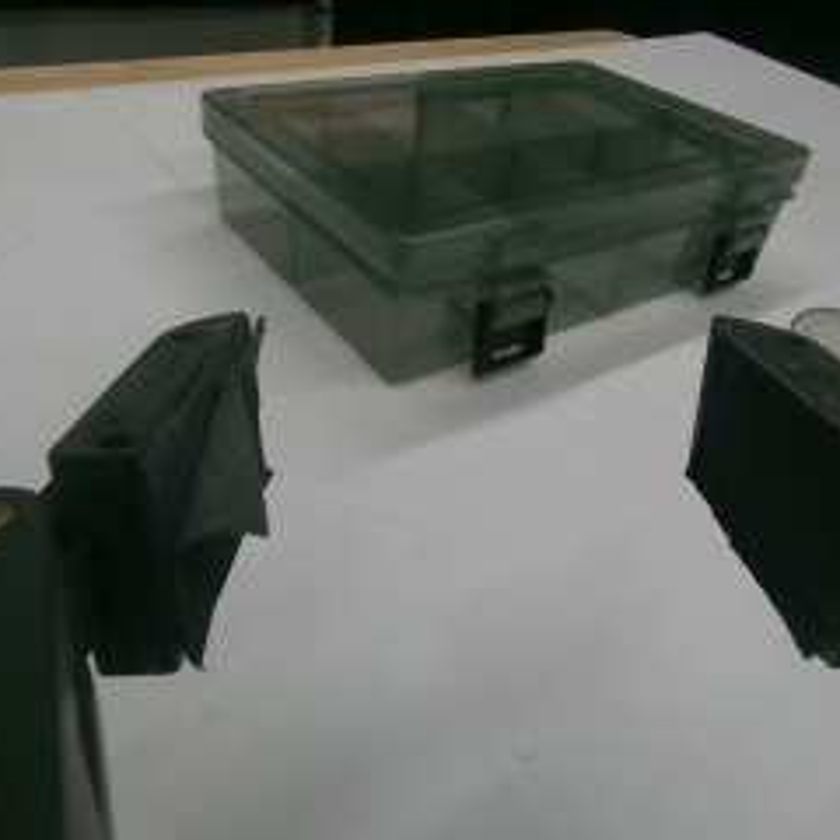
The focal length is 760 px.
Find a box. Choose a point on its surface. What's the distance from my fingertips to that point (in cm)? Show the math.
Where the fingertips would meet: pixel (475, 387), depth ≈ 10.8 cm
Box: pixel (474, 204), depth ≈ 22.3 cm
Forward = object depth − fingertip depth = 22.3 − 10.8 = 11.5 cm
Right of the fingertips ≈ 0.5 cm
Down from the fingertips ≈ -5.9 cm
Total distance = √(forward² + right² + down²) = √(11.5² + 0.5² + (-5.9)²) = 12.9 cm
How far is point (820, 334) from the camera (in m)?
0.258
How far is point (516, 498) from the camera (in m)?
0.203
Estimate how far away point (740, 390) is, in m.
0.098
